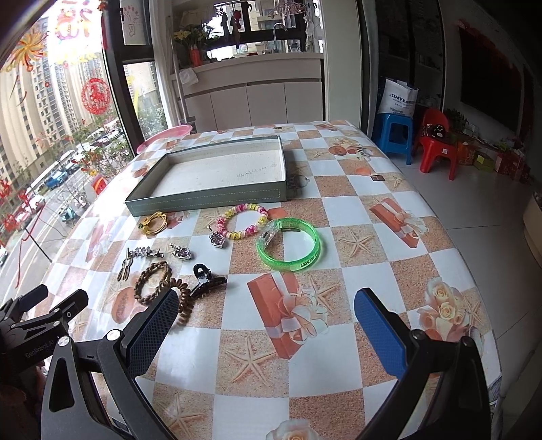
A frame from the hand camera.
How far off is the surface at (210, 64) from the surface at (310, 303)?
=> 65.8 inches.
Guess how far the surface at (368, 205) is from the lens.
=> 11.4 inches.
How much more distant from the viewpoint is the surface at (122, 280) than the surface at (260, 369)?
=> 3.3 inches.
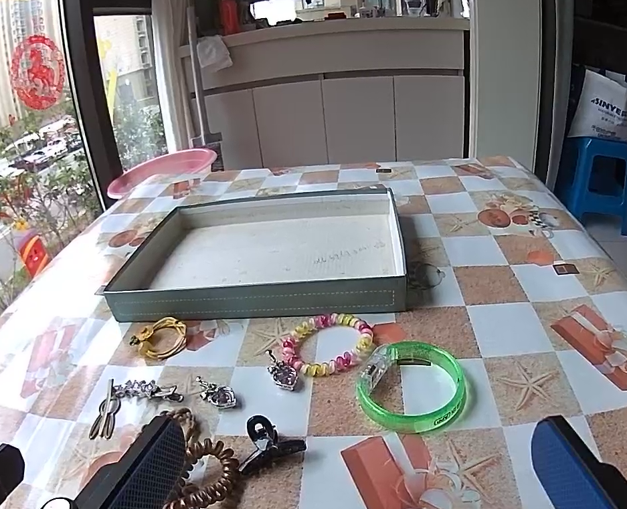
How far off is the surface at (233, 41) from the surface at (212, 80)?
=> 7.4 inches.
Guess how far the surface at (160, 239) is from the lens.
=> 19.6 inches.
